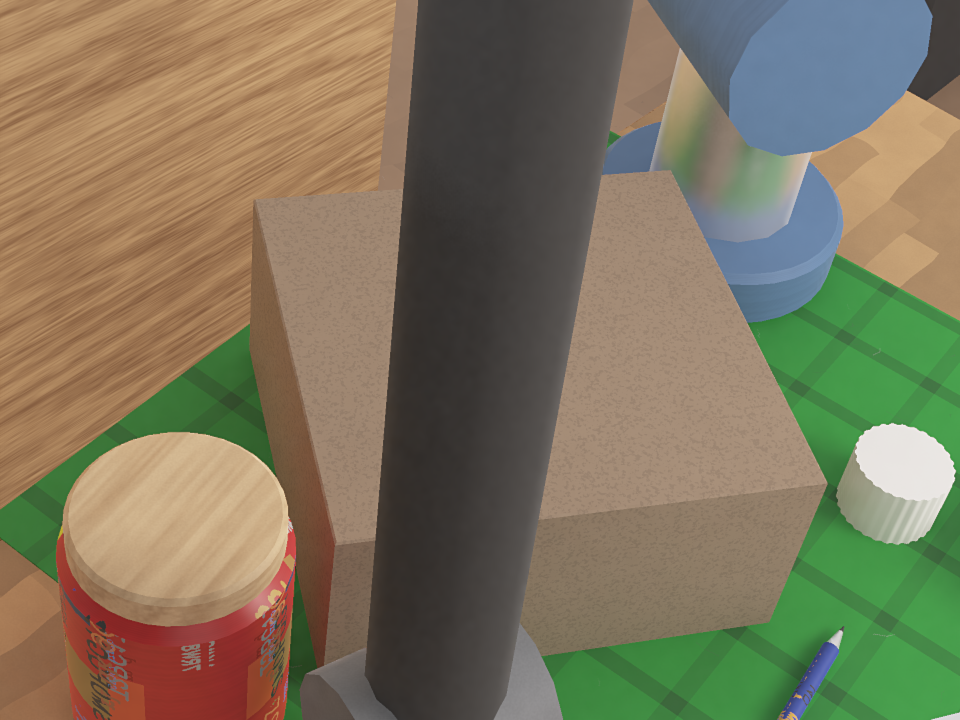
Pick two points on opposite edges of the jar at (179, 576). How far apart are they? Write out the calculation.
Real size ≈ 8.1 cm
Edge pixels: (58, 576), (294, 576)
Size in pixels = 294 - 58 = 236 px
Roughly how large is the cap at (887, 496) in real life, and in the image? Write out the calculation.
Real size ≈ 5.5 cm
Edge pixels: (868, 535), (920, 431)
Size in pixels = √((920 - 868)² + (535 - 431)²) = 116 px
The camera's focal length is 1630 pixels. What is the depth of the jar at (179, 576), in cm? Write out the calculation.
Depth = focal length · real size / size in pixels = 1630 · 8.1 / 236 = 55.9 cm
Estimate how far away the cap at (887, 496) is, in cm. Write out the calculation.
Depth = focal length · real size / size in pixels = 1630 · 5.5 / 116 = 77.3 cm
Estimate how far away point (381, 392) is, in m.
0.649
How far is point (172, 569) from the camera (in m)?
0.546
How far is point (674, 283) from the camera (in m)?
0.716
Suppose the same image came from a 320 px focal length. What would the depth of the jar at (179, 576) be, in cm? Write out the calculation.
Depth = focal length · real size / size in pixels = 320 · 8.1 / 236 = 11.0 cm
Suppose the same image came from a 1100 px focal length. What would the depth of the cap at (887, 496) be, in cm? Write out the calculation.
Depth = focal length · real size / size in pixels = 1100 · 5.5 / 116 = 52.2 cm
